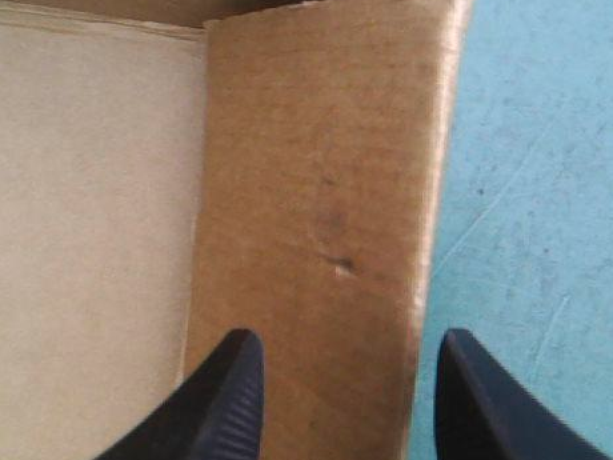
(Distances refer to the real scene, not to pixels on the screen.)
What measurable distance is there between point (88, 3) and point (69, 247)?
8.4 cm

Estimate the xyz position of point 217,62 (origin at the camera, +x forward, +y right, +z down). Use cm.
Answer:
(21.0, -2.8, -5.4)

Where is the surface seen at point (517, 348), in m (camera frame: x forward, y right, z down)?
(0.235, 0.076, 0.042)

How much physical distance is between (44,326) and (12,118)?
74 millimetres

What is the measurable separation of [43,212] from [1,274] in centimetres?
2.6

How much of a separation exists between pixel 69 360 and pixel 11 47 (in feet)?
0.365

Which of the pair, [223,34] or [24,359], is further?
[24,359]

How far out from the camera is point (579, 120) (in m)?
0.226

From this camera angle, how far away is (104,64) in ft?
0.758

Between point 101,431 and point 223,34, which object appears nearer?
point 223,34

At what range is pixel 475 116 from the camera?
0.228 m

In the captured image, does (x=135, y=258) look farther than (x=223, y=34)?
Yes

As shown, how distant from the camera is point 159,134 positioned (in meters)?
0.233

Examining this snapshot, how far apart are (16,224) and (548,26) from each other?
19.8cm

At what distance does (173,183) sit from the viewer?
23.5 centimetres

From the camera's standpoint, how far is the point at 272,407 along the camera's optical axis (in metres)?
0.170

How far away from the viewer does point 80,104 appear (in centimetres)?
23.3

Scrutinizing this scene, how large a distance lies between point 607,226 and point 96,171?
18.1 centimetres

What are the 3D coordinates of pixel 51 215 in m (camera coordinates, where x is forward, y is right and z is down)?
(0.237, -0.089, -0.005)

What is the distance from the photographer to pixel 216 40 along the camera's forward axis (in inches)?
8.30

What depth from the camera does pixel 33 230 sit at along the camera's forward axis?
9.37 inches
